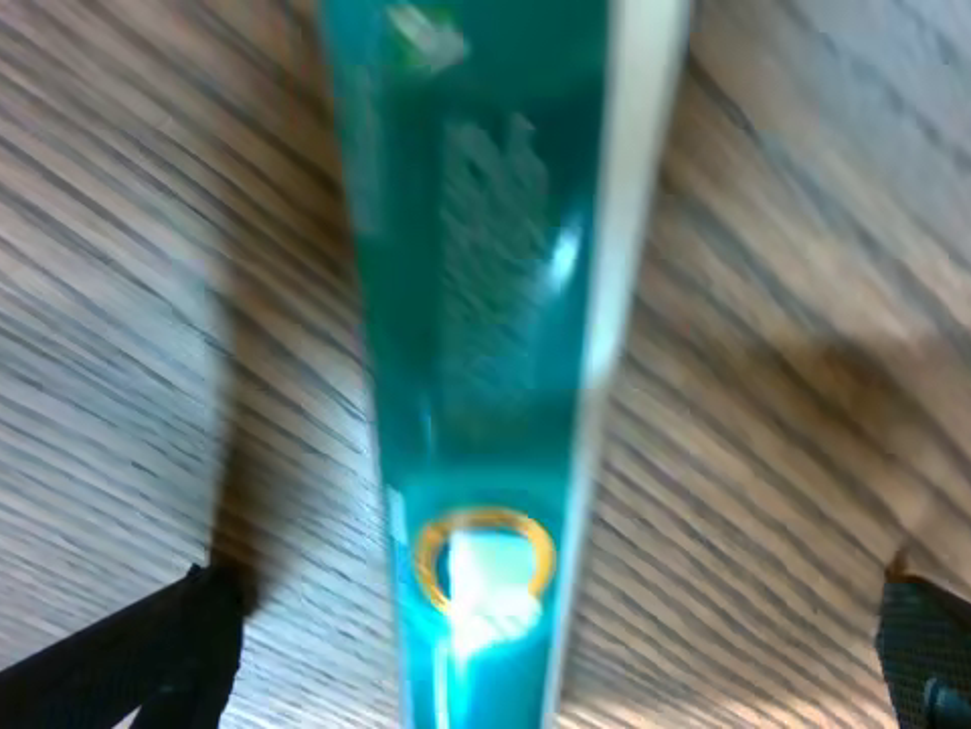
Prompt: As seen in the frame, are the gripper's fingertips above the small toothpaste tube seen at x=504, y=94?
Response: No.

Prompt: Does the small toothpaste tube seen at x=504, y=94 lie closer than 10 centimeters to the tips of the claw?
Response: Yes.

